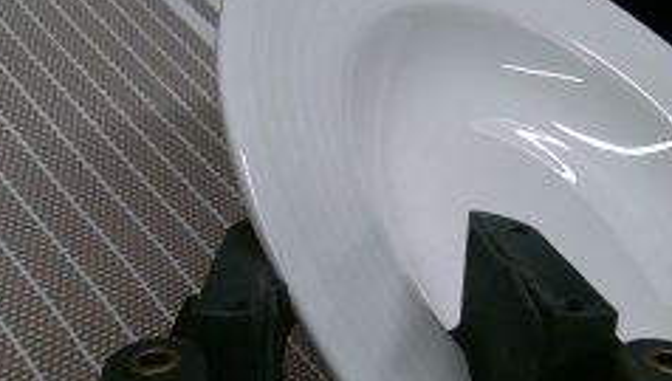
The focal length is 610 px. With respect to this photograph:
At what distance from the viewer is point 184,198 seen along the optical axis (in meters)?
0.206

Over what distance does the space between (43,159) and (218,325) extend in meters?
0.147

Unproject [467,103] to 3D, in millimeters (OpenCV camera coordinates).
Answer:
(40, -27, 191)

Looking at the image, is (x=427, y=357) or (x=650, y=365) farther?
(x=427, y=357)

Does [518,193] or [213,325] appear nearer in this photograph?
[213,325]

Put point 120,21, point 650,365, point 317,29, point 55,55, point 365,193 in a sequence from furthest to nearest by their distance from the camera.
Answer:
point 120,21
point 55,55
point 317,29
point 365,193
point 650,365

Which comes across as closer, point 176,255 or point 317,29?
point 317,29

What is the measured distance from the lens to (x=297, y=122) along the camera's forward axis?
10.7 centimetres

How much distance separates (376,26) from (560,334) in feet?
0.353

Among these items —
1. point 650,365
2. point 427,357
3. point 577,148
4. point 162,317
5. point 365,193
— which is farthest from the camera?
point 577,148

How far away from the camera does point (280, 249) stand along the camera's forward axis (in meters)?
0.087

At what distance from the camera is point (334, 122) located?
119 mm

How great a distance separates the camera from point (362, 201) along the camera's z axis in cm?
10.8

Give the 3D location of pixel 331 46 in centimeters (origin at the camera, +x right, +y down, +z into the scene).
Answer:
(-0.1, -3.1, 13.6)

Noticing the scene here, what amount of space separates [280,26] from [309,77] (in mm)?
12

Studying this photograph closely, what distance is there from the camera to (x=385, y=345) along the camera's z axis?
3.47 inches

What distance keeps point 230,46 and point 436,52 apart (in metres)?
0.094

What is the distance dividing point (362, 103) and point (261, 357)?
0.295ft

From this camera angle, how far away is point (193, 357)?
0.226 ft

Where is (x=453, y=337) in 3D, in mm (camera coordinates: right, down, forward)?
(19, 24, 97)

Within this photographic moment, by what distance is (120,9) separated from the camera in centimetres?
26.6

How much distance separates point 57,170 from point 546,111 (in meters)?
0.159

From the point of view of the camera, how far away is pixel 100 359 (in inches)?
6.17
